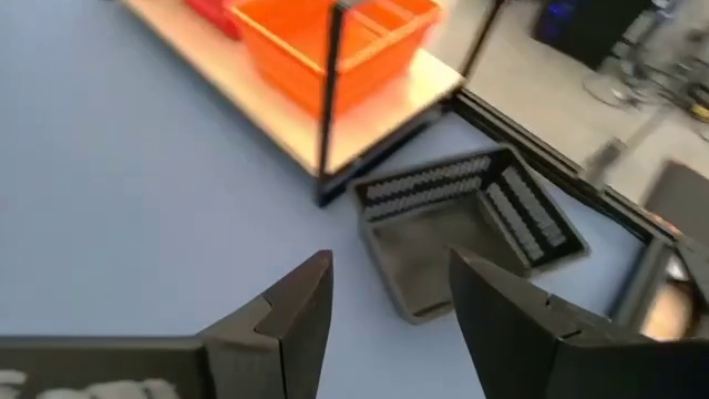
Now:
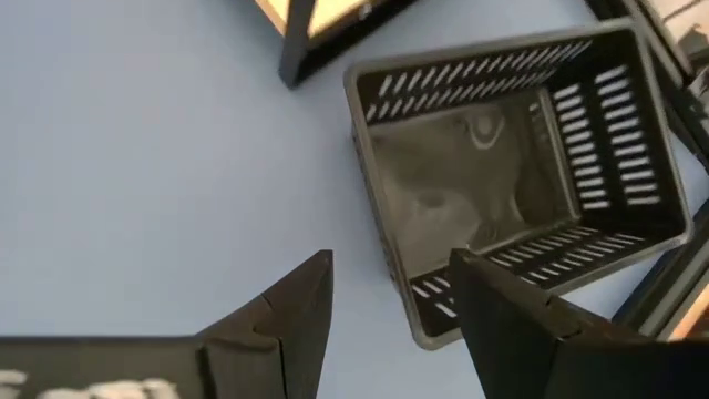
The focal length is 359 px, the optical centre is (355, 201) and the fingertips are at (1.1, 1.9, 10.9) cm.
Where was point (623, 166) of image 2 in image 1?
[540, 225]
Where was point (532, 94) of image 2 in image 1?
[475, 195]
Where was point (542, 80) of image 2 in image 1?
[477, 183]
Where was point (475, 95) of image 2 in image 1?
[435, 195]
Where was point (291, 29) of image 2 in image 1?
[320, 170]
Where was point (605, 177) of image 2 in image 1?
[534, 236]
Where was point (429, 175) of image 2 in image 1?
[415, 249]
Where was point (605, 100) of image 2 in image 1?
[514, 190]
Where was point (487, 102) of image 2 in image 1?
[446, 200]
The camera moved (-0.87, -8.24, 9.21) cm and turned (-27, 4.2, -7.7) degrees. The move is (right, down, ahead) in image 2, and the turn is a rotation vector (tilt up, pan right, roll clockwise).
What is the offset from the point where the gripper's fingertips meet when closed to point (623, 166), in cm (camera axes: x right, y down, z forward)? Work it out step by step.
Match in image 1: (540, 225)
Lens distortion: small
Corrected for the turn = (540, 225) rotated by (27, -4.2, 7.7) degrees = (525, 75)
Disparity in x = 525 - 623 = -98 px
Pixels from centre = 525 - 355 = 170 px
Depth = (focal length × move right - pixels from centre × move ahead) / disparity = (359 × (-0.87) - 170 × 9.21) / (-98) = (-312.33 - 1565.7) / (-98) = -1878.03 / (-98) = 19.2 cm
Right of the camera ≈ 14.5 cm
Down from the camera ≈ -1.9 cm
From the fingertips = (right, down, depth) - fingertips = (14.5, -1.9, 19.2) - (1.1, 1.9, 10.9) = (13.4, -3.8, 8.3) cm
Would closing now pinch that exact spot? no
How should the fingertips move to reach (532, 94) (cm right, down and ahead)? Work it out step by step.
Match in image 1: (475, 195)
Lens distortion: small
Corrected for the turn = (475, 195) rotated by (27, -4.2, 7.7) degrees = (470, 31)
Disparity in y = 31 - 94 = -63 px
Pixels from centre = 31 - 201 = -170 px
Depth = (focal length × move down - pixels from centre × move ahead) / disparity = (359 × (-8.24) - (-170) × 9.21) / (-63) = (-2958.16 - (-1565.7)) / (-63) = -1392.46 / (-63) = 22.1 cm
Right of the camera = (x - centre x) × depth / focal length = (532 - 355) × 22.1 / 359 = 10.9 cm
Down from the camera = (y - centre y) × depth / focal length = (94 - 201) × 22.1 / 359 = -6.6 cm
From the fingertips = (right, down, depth) - fingertips = (10.9, -6.6, 22.1) - (1.1, 1.9, 10.9) = (9.8, -8.5, 11.2) cm
Would closing now pinch that exact spot? no
